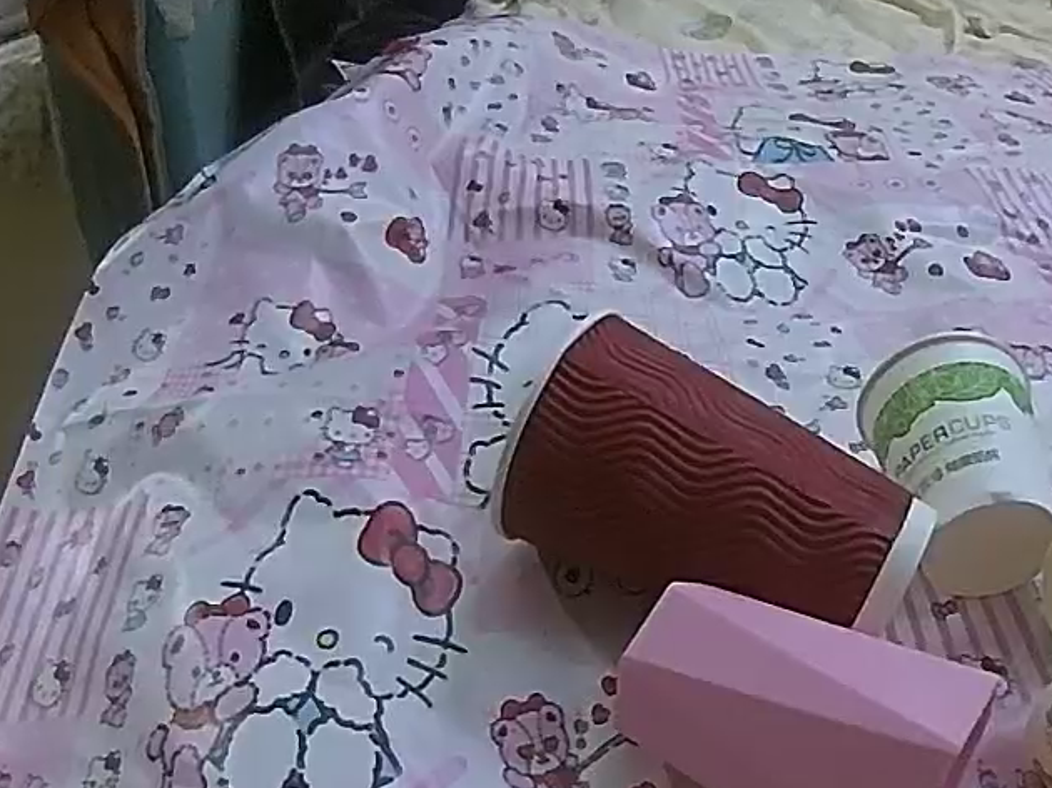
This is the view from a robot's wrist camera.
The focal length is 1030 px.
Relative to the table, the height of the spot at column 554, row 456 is 5.1 cm.
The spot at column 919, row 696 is 4.5 cm above the table.
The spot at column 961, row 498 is 2.9 cm above the table.
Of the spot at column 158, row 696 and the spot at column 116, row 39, the spot at column 158, row 696 is lower.
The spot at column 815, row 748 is 3.2 cm above the table.
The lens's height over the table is 24.7 cm.
